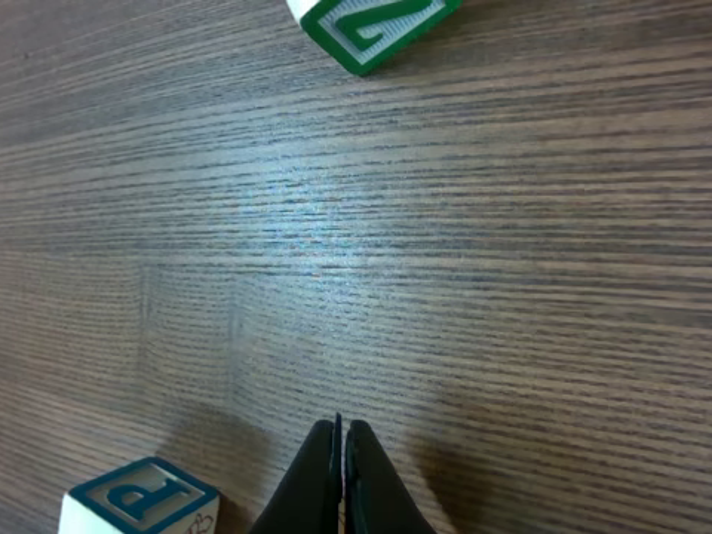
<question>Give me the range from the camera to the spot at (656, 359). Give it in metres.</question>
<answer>approx. 0.093 metres</answer>
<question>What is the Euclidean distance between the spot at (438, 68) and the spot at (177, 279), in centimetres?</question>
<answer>approx. 9.5 centimetres</answer>
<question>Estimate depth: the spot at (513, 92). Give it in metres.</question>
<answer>approx. 0.105 metres</answer>
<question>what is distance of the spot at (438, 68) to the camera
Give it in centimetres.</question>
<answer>approx. 11.2 centimetres</answer>
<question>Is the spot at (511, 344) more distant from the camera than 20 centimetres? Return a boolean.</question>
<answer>false</answer>
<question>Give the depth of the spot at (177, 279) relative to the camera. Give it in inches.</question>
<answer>approx. 5.7 inches</answer>
